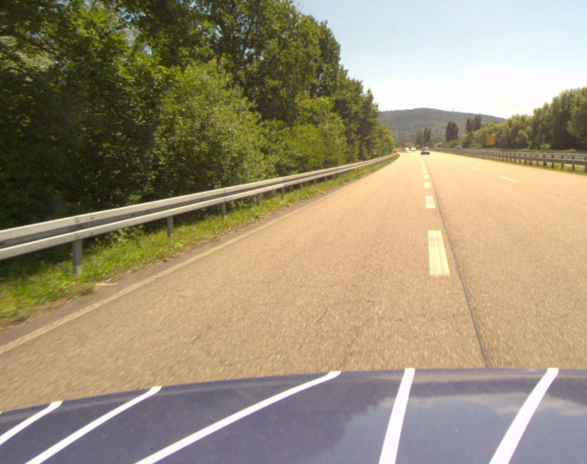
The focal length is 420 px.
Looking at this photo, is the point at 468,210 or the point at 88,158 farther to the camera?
the point at 88,158

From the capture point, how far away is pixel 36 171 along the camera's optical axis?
8849mm

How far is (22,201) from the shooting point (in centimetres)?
874

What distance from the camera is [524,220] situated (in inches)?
327

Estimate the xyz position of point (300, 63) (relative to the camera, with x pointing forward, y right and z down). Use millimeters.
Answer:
(21013, 378, -8444)

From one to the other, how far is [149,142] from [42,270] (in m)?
3.21

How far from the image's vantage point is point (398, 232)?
837cm

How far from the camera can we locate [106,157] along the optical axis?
34.5 ft

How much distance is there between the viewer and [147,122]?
1168 cm

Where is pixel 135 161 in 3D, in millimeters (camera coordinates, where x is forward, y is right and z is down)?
(10935, -3433, -1696)

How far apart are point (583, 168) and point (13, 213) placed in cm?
2564

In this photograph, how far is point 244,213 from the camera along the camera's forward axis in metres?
13.1

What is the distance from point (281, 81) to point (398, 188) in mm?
7078

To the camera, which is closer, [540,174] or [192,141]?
[192,141]

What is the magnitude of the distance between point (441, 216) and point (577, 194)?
5804 millimetres

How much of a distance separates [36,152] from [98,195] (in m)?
1.70

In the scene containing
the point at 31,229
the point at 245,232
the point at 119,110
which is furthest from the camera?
the point at 119,110

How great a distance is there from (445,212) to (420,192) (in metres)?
5.35

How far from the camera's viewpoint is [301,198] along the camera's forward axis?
592 inches

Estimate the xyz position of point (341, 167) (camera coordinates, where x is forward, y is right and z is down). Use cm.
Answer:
(2611, 302, -394)

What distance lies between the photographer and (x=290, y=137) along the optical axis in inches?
784

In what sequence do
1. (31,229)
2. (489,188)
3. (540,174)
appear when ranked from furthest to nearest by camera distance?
(540,174) > (489,188) > (31,229)

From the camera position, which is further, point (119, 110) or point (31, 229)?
point (119, 110)
